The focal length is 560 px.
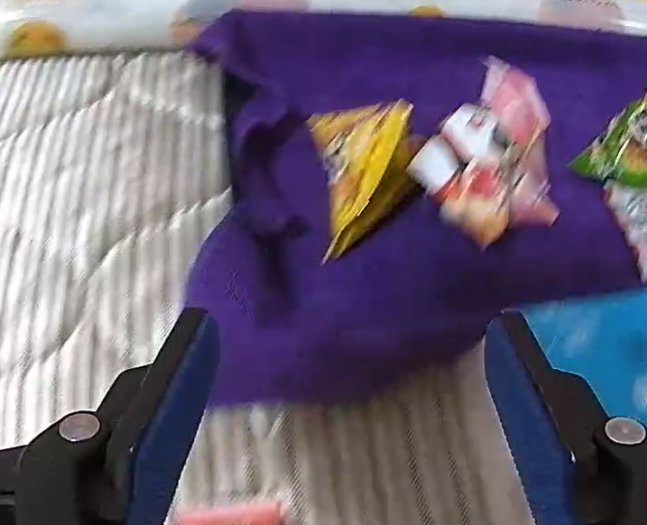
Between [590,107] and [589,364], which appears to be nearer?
[589,364]

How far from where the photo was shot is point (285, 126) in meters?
0.288

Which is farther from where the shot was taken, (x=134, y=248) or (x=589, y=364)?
(x=134, y=248)

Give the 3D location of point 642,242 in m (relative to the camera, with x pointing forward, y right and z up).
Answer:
(0.267, 0.173, 0.006)

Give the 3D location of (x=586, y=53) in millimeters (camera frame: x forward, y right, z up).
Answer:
(346, 190, 145)

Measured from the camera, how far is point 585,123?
32.5 centimetres

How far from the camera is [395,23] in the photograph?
1.029ft

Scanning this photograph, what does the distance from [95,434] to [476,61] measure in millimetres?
332

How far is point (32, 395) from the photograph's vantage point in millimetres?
202

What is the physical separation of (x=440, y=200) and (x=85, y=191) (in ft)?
0.567

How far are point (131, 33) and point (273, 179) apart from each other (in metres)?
0.134

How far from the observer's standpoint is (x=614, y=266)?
0.266 meters

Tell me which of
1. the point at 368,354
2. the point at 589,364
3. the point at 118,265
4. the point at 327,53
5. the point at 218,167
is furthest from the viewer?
the point at 327,53

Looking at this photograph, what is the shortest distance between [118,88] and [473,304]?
23.3cm

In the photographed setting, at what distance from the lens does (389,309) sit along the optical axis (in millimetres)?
240

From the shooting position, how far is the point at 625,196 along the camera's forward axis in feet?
0.930

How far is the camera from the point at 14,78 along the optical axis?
0.295 m

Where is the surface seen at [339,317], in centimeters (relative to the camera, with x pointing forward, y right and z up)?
(23.4, 0.7, -2.4)

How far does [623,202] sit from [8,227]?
0.330 metres

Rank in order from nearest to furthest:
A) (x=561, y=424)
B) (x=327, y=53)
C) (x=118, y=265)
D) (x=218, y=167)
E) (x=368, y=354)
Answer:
(x=561, y=424) < (x=368, y=354) < (x=118, y=265) < (x=218, y=167) < (x=327, y=53)

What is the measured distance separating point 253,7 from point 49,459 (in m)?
0.285

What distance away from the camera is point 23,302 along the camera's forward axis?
0.225 m

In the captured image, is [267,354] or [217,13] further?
[217,13]
